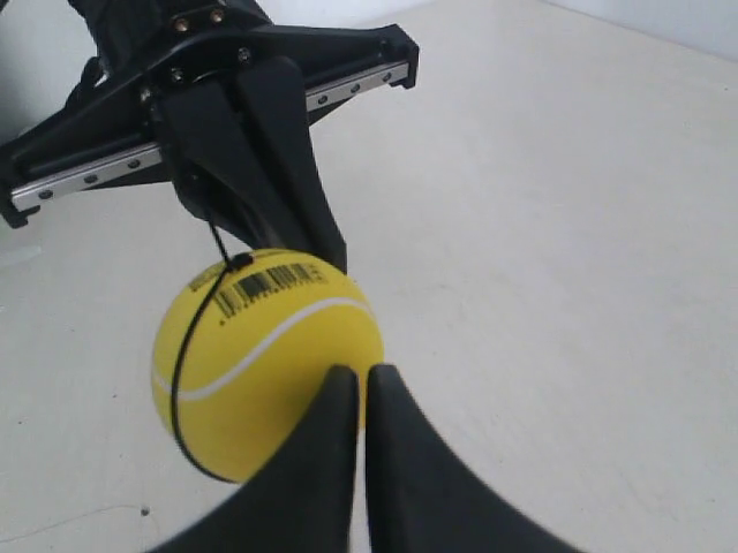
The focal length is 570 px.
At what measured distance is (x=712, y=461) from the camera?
0.212 m

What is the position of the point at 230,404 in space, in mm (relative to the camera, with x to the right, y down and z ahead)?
(-27, 30, 113)

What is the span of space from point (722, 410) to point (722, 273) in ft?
0.308

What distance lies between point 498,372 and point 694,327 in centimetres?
9.3

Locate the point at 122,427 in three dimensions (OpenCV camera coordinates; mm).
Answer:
(-126, 91, 296)

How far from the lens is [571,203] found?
0.378 metres

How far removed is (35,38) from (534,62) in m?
0.549

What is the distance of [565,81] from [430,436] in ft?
1.740

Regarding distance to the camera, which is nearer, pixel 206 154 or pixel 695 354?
pixel 206 154

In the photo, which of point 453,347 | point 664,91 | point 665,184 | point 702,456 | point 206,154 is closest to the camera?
point 206,154

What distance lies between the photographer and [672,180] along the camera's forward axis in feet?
1.235

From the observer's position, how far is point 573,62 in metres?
0.581

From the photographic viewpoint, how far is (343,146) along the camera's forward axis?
0.531m

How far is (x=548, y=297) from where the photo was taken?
308mm

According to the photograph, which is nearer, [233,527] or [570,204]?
[233,527]

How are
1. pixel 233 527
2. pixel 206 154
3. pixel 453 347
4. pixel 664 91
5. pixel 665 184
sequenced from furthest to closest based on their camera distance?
pixel 664 91 → pixel 665 184 → pixel 453 347 → pixel 206 154 → pixel 233 527

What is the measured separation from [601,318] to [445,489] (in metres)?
0.240

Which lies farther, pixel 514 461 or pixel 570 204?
pixel 570 204

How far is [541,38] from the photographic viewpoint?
2.172ft

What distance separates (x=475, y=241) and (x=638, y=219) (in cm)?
9.8

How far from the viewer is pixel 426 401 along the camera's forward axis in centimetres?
26.7

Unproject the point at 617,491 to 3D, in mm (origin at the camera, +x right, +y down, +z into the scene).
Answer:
(92, 88, 212)

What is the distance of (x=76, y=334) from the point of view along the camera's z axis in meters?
0.374
